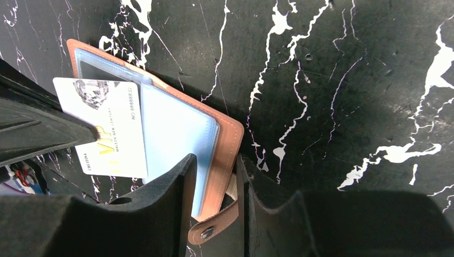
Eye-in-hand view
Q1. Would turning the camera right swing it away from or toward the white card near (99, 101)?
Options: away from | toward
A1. away from

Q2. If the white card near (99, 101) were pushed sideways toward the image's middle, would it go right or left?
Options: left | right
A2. right

